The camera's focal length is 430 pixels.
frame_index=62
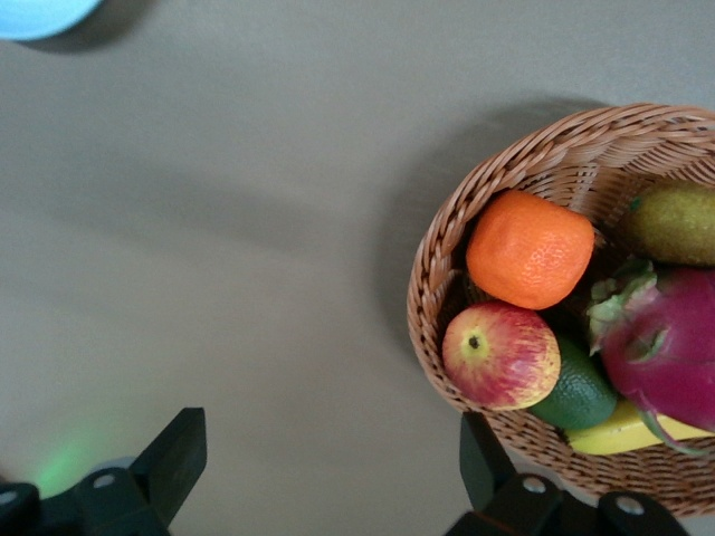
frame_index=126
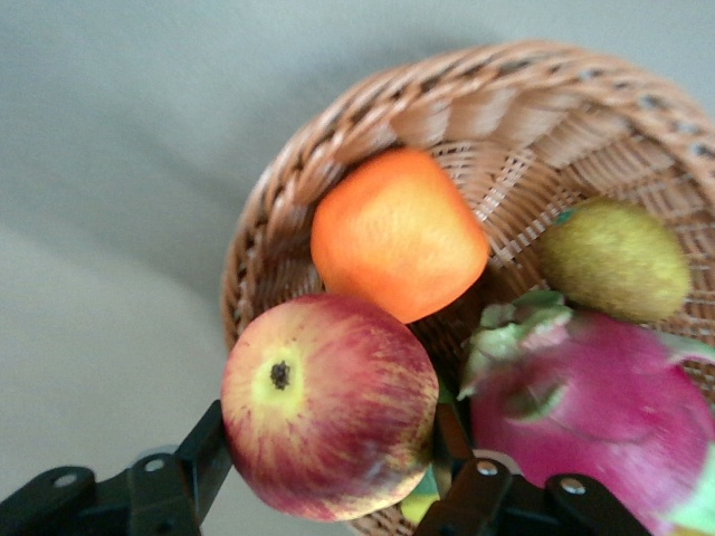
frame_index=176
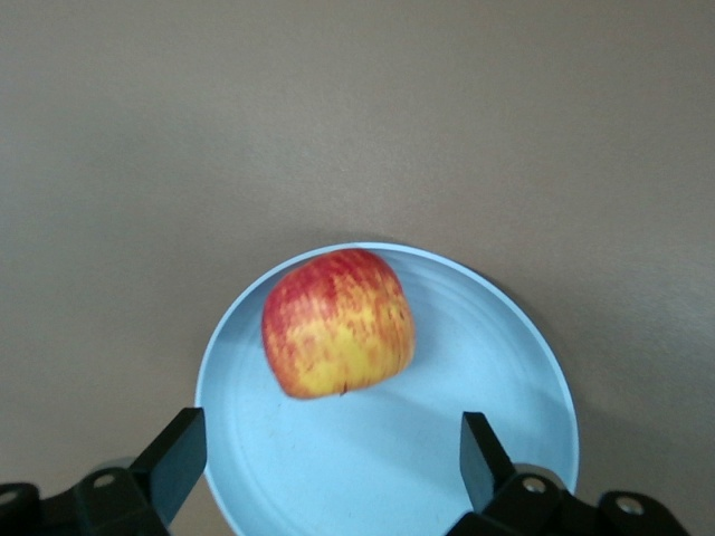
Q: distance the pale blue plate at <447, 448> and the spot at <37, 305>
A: Approx. 28.7 centimeters
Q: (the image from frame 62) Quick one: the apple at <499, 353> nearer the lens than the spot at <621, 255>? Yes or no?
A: Yes
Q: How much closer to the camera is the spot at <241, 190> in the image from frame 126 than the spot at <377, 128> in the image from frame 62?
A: 6.9 centimeters
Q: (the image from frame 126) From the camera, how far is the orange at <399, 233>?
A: Approx. 16.5 centimeters
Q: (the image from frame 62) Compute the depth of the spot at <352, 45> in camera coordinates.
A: Approx. 28.6 centimeters
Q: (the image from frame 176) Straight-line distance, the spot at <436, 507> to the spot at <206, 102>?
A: Approx. 26.6 centimeters
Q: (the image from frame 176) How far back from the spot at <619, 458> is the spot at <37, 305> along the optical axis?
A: Approx. 7.9 centimeters
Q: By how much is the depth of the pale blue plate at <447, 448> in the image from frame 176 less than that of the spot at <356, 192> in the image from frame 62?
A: 9.4 centimeters
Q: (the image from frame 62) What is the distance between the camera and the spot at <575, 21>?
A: Approx. 26.8 centimeters
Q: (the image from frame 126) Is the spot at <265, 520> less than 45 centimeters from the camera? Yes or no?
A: Yes
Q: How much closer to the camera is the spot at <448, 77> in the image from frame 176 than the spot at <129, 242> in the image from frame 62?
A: 13.8 centimeters
